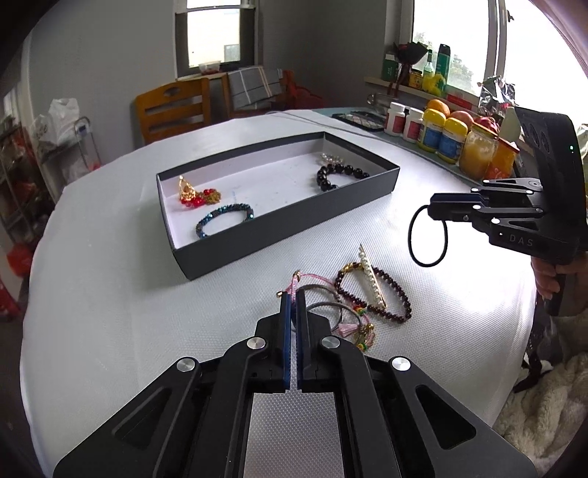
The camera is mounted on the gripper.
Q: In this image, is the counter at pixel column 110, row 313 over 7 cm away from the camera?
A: yes
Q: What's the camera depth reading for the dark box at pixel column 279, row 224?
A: About 21 cm.
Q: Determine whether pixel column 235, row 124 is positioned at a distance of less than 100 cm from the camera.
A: yes
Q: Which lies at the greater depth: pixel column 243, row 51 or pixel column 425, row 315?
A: Pixel column 243, row 51, by depth.
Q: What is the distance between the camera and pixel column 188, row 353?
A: It's 14 cm away.
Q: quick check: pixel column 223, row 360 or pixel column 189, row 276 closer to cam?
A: Going with pixel column 223, row 360.
